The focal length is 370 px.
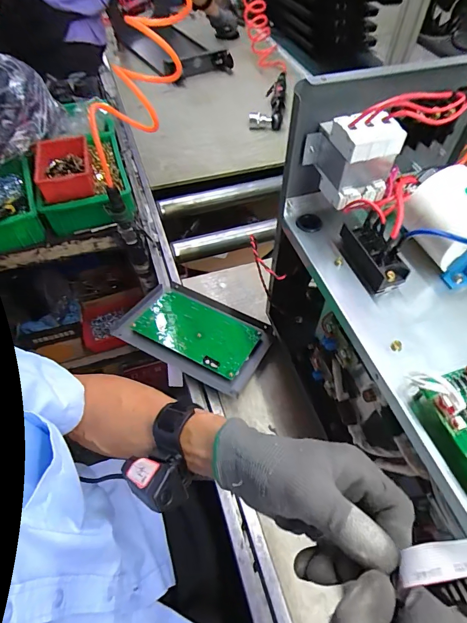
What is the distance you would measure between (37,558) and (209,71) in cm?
130.3

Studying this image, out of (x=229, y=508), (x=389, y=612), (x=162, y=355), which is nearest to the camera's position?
(x=389, y=612)

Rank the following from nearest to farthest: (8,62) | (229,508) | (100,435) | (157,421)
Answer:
(157,421) → (100,435) → (229,508) → (8,62)

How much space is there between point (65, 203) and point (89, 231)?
0.221 feet

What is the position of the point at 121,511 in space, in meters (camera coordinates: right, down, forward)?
(-0.156, 0.278, 0.513)

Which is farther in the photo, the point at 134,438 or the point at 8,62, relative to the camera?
the point at 8,62

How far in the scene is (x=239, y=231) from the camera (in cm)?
81.2

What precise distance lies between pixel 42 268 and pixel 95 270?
15.2cm

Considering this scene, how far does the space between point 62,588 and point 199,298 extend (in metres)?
0.440

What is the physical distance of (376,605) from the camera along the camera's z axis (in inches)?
7.73

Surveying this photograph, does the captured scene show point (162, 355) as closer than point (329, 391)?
No

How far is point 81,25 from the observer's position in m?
1.069

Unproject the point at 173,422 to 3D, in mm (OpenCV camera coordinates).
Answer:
(-55, 102, 339)

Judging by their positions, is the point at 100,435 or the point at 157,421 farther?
the point at 100,435

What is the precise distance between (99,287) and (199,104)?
0.633 metres

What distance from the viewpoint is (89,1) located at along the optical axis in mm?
1052

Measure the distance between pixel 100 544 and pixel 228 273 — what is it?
484mm

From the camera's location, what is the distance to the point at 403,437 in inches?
13.54

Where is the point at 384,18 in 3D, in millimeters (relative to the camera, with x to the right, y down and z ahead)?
(523, -1014, 1279)

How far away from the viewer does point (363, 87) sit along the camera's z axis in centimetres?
34.9

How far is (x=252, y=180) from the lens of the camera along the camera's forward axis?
0.906 meters

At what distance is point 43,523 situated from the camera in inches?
11.08

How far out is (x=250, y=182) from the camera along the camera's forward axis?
903mm
